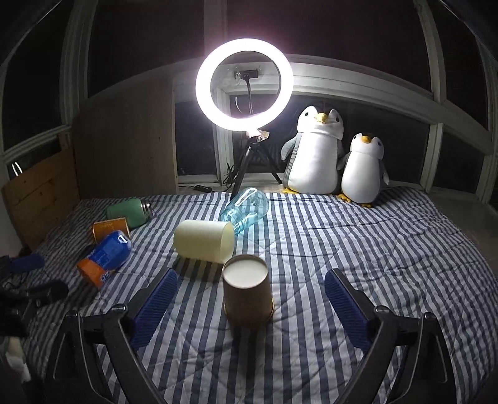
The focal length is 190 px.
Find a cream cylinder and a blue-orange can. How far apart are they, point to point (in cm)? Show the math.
Cream cylinder: pixel (204, 241), depth ≈ 31.1 cm
Blue-orange can: pixel (104, 259), depth ≈ 27.6 cm
Gap in the image plane ≈ 20.0 cm
Depth gap = 31.1 - 27.6 = 3.5 cm
Total distance = √(gap in the image plane² + depth gap²) = √(20.0² + 3.5²) = 20.3 cm
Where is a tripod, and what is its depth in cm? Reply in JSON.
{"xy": [244, 164], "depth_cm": 55.4}
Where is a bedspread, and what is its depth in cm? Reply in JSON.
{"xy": [358, 249], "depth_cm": 34.4}
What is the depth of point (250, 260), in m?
0.234
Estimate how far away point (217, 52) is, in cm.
31.5
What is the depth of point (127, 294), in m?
0.270
